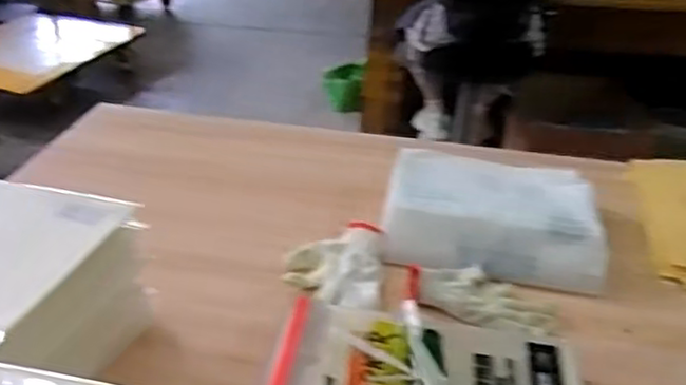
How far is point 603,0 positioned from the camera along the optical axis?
2.322 meters

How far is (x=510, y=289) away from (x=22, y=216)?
632 millimetres

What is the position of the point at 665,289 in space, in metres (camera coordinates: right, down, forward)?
(0.439, 0.134, 1.056)

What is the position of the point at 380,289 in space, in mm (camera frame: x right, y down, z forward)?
(47, 130, 980)

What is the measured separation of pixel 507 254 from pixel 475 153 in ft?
1.502

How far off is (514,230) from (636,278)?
0.588ft

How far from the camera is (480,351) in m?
0.847

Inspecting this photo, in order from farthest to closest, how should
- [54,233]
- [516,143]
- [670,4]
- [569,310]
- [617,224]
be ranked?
[516,143] → [670,4] → [617,224] → [569,310] → [54,233]

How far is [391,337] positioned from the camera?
855 millimetres

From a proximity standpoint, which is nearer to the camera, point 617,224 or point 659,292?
point 659,292

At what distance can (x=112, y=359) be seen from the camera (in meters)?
0.800

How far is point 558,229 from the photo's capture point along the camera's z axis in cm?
106.4

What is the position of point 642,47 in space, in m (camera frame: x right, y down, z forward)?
(0.946, -0.464, 2.434)

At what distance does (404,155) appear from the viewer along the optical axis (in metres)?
1.272

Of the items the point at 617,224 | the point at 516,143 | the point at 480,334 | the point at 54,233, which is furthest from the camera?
the point at 516,143

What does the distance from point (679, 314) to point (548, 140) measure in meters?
1.417

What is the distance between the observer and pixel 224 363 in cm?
87.7

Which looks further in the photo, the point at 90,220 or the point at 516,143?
the point at 516,143

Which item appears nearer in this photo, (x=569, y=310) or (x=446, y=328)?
(x=446, y=328)

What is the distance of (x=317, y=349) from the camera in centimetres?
82.1

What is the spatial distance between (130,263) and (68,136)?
0.636 meters

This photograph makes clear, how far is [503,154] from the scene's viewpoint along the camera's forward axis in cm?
144.8

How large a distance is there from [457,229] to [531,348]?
25.1 centimetres
